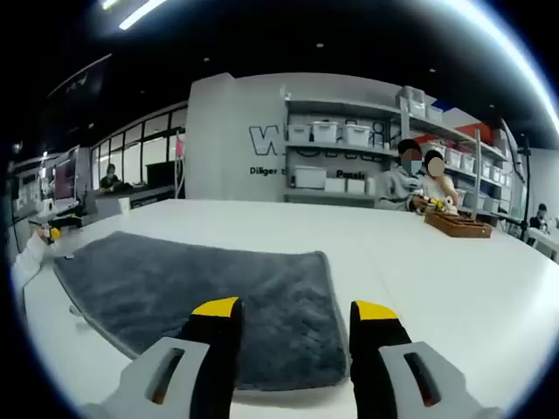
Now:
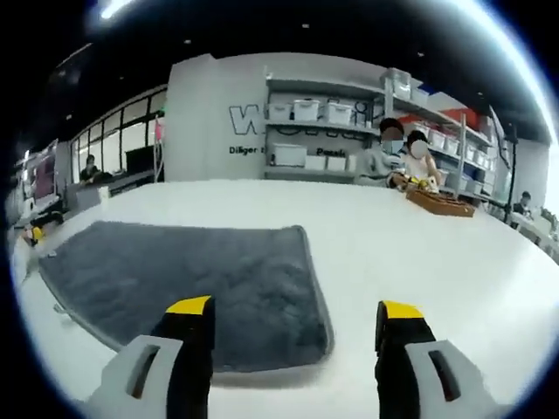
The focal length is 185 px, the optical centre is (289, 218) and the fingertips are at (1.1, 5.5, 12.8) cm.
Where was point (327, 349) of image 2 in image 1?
[346, 372]
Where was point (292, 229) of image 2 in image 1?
[313, 254]
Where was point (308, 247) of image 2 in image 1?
[329, 272]
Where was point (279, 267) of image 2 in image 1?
[301, 292]
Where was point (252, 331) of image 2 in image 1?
[274, 353]
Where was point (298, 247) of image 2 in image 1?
[319, 273]
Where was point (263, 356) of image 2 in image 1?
[284, 377]
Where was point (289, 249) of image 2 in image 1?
[311, 274]
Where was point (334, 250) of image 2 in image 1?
[354, 276]
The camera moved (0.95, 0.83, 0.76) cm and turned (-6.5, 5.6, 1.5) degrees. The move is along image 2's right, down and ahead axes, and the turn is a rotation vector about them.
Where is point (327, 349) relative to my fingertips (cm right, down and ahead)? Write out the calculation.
Same point in image 1: (346, 372)
Lens distortion: too large to triangulate
Estimated depth: about 14.0 cm
Right of the camera: about 3.6 cm
Down from the camera: about 12.4 cm
Offset = (right, down, depth) - fingertips = (3.6, 12.4, 14.0) - (1.1, 5.5, 12.8) = (2.5, 6.9, 1.2) cm
Would closing now pinch that exact spot? no
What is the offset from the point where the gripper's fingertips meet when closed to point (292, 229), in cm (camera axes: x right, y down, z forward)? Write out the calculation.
Same point in image 1: (313, 254)
Lens distortion: small
Without the rotation = (313, 254) rotated by (6.5, -5.6, -1.5) degrees = (295, 232)
Disparity in x = 295 - 292 = 3 px, too small to triangulate
Estimated depth: about 39.1 cm
Right of the camera: about 0.5 cm
Down from the camera: about 2.2 cm
Offset = (right, down, depth) - fingertips = (0.5, 2.2, 39.1) - (1.1, 5.5, 12.8) = (-0.6, -3.3, 26.3) cm
Would closing now pinch that exact spot? no
